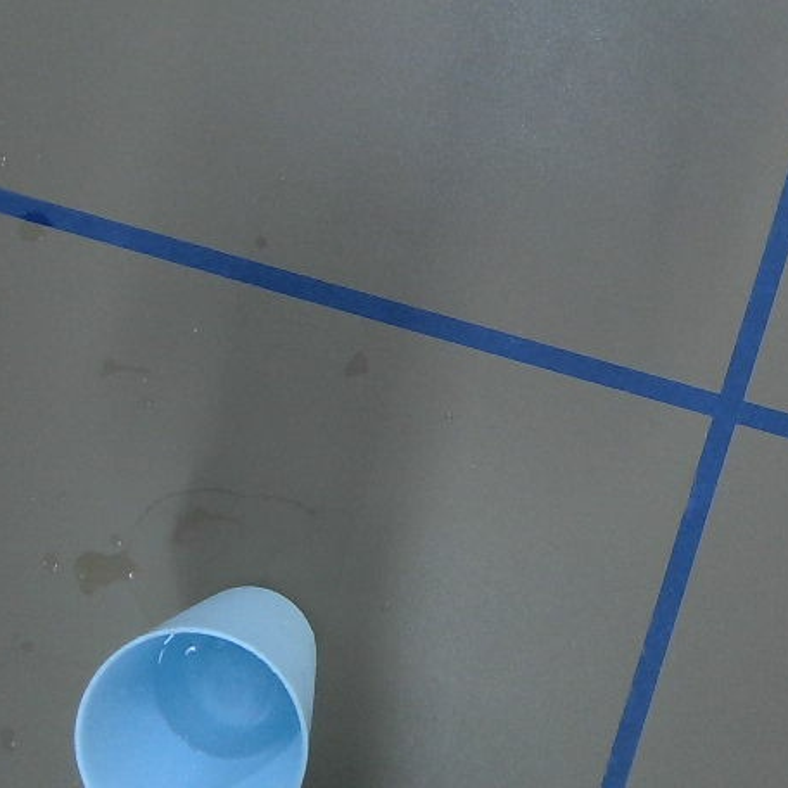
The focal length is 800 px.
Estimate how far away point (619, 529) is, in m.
0.337
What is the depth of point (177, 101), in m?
0.334
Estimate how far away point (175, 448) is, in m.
0.340
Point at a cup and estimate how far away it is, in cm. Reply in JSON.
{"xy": [204, 702], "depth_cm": 33.0}
